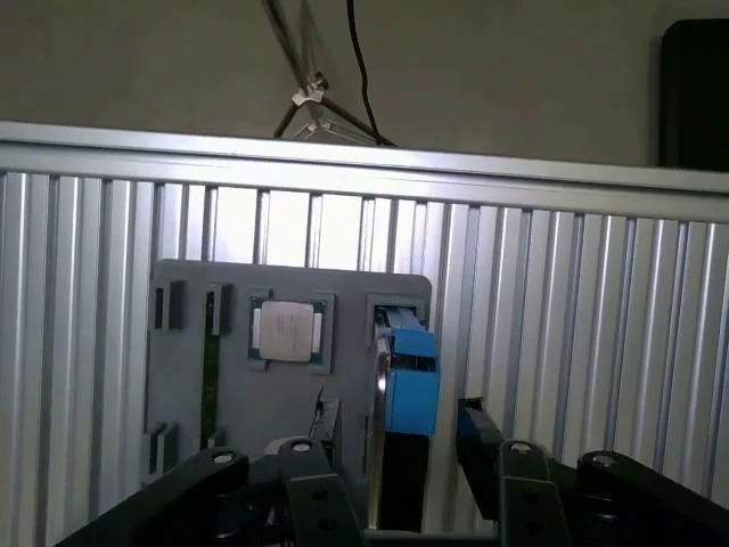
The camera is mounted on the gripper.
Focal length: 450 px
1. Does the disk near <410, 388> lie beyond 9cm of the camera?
yes
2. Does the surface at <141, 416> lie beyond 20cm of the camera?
yes
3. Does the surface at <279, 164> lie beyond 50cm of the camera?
no
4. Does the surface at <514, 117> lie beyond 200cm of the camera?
no
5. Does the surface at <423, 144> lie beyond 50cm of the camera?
yes
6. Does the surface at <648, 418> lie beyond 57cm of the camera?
no
